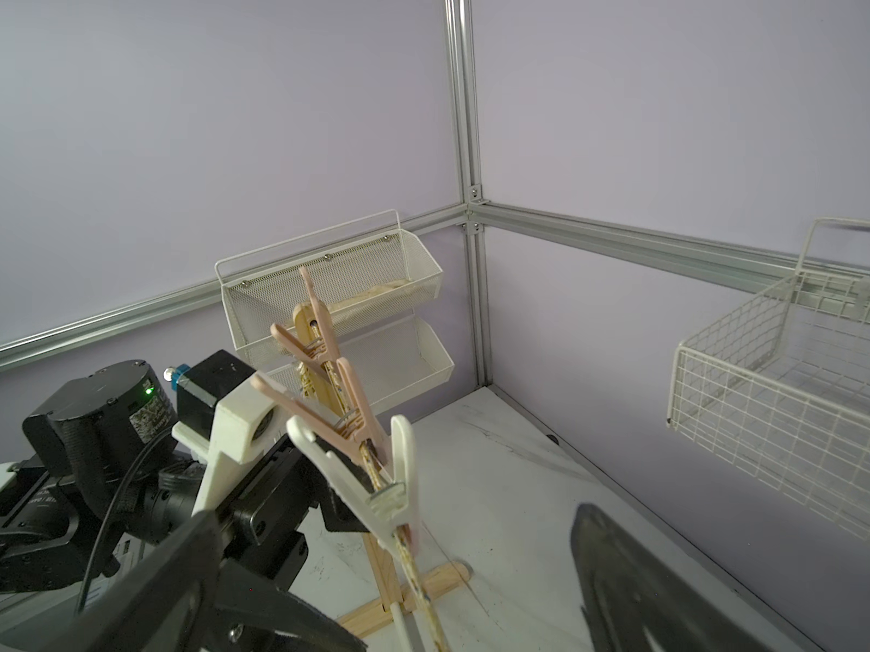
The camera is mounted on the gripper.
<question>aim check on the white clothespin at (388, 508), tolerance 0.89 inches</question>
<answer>no</answer>
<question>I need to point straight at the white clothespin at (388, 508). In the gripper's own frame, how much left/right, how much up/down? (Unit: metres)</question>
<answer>left by 0.002, down by 0.035</answer>
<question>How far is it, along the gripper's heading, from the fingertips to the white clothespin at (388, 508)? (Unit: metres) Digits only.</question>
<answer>0.032</answer>
